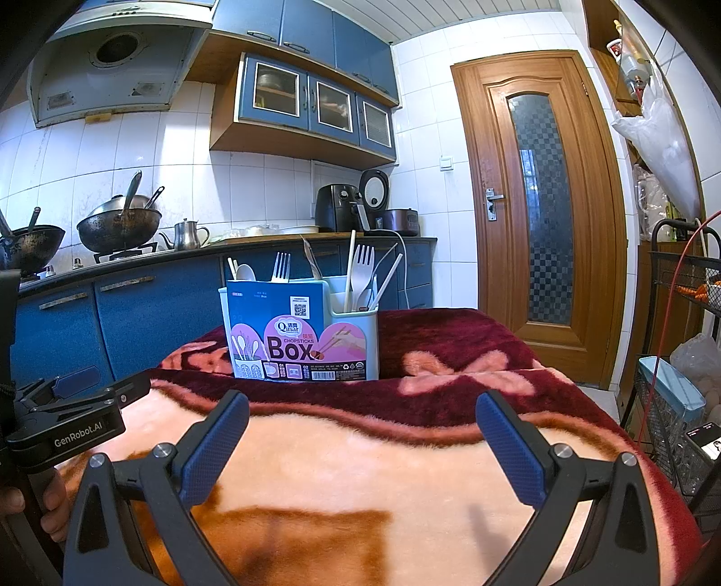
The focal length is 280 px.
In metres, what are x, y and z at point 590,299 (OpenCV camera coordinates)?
(1.161, -0.071, 1.040)

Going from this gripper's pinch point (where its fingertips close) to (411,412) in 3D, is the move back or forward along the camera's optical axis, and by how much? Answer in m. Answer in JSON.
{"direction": "forward", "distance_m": 0.097}

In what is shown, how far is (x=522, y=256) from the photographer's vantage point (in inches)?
48.82

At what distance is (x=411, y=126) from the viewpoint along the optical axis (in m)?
1.463

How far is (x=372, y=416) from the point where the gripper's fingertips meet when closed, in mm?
109

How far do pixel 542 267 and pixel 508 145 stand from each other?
67.3 cm

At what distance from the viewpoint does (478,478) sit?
0.138 metres

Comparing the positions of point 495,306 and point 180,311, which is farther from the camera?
point 495,306

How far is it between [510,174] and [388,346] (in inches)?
51.89

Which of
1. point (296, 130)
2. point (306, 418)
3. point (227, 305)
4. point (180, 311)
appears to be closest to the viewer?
point (306, 418)

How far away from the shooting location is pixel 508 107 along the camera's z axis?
1.035 meters

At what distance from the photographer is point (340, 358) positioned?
0.966ft

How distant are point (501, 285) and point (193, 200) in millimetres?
1587

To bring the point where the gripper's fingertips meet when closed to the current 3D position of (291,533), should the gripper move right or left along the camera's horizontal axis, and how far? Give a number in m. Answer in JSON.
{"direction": "left", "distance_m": 0.039}

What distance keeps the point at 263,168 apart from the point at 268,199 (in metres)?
0.174

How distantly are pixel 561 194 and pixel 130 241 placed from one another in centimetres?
180.4

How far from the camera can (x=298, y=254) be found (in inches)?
34.86

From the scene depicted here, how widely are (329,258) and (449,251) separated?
2.771 feet

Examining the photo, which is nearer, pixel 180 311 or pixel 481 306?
pixel 180 311

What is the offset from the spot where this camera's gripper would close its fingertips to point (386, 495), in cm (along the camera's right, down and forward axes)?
(1.4, 7.1, 0.9)

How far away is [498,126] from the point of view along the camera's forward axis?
1.112 m

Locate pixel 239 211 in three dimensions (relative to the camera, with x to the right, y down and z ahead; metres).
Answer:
(-0.588, -0.493, 1.184)

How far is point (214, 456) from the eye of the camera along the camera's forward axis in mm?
74

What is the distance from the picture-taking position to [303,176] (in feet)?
4.687

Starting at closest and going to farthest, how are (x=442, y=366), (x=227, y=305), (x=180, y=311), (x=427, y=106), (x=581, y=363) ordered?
(x=227, y=305) < (x=442, y=366) < (x=180, y=311) < (x=581, y=363) < (x=427, y=106)

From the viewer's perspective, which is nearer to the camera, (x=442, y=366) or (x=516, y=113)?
(x=442, y=366)

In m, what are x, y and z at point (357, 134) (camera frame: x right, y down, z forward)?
(-0.023, -0.974, 1.285)
